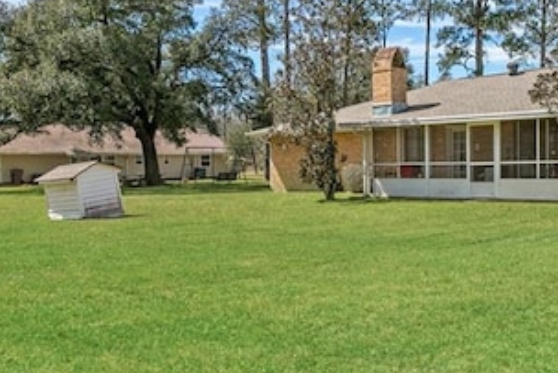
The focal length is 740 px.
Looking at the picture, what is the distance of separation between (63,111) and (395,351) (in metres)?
27.0

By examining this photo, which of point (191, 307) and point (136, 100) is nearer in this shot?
point (191, 307)

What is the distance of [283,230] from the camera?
1391 cm

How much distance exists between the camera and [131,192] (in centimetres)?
3162

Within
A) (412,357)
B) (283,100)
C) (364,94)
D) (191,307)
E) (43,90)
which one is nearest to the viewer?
(412,357)

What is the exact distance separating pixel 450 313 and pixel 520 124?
15.8m

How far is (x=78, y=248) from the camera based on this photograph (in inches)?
465

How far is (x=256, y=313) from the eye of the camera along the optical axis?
6.71m

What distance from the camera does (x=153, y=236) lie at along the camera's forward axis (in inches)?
531

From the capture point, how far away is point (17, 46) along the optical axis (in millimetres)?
33424

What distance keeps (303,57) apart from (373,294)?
15.3 metres

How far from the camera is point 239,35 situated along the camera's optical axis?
3490cm

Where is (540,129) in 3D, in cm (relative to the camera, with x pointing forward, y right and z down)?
(2035, 740, -162)

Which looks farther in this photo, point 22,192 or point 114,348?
point 22,192

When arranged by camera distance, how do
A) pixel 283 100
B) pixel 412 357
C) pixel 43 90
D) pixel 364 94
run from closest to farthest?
pixel 412 357 < pixel 283 100 < pixel 43 90 < pixel 364 94

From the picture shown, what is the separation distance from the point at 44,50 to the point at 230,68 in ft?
26.7

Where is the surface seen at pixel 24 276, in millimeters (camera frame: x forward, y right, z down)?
(9194, -3008, 1084)

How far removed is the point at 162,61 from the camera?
113 feet

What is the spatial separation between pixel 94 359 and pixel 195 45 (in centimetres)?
2957

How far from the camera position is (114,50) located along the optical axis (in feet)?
105

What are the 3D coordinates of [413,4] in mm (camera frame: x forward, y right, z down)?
(39070, 7183, -9623)

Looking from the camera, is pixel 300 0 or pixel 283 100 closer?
pixel 283 100

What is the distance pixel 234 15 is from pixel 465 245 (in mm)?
26267
